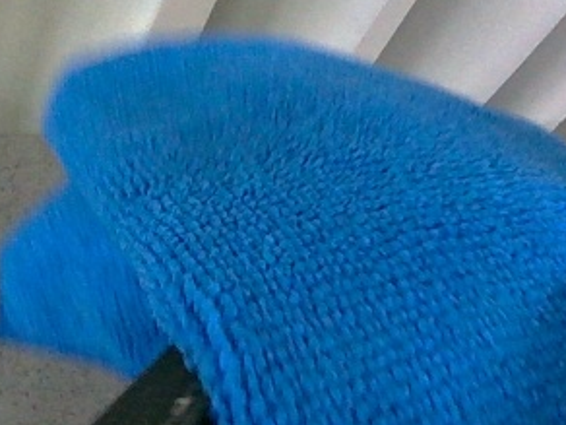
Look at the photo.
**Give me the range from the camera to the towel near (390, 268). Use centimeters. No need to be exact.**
9 cm

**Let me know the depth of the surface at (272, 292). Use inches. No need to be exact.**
3 in

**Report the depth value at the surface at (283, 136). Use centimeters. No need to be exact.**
11 cm

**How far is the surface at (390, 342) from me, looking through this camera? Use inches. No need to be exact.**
3 in

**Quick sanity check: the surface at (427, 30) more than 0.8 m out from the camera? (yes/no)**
no

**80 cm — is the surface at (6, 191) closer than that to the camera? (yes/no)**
yes

